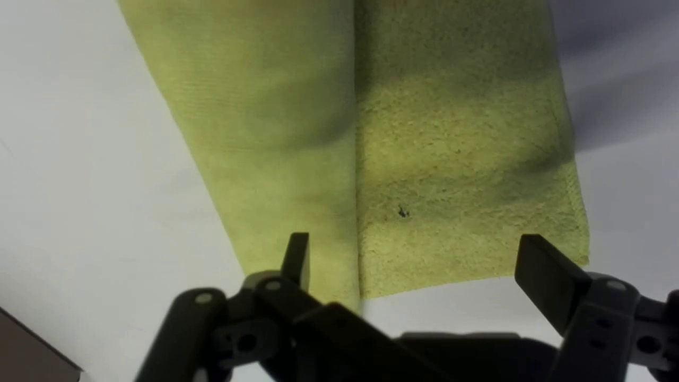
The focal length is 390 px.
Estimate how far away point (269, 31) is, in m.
0.14
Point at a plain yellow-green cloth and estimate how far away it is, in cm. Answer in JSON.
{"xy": [463, 168], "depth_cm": 17.6}
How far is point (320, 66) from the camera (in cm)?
15.0
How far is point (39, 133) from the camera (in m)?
0.21
